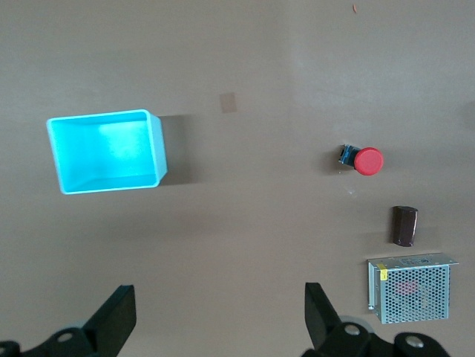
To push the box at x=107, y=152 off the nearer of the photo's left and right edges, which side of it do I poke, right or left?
right
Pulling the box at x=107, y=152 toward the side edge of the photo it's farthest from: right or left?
right
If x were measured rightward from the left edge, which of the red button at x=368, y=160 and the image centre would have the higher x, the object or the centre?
the object
